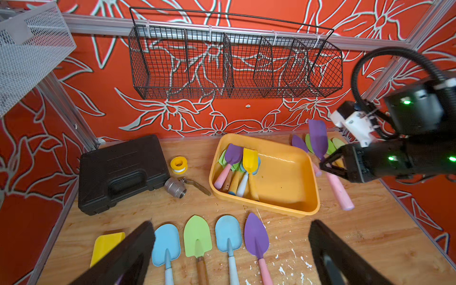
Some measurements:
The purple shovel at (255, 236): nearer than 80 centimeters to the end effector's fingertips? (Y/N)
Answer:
Y
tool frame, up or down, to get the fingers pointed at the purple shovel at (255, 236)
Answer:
down
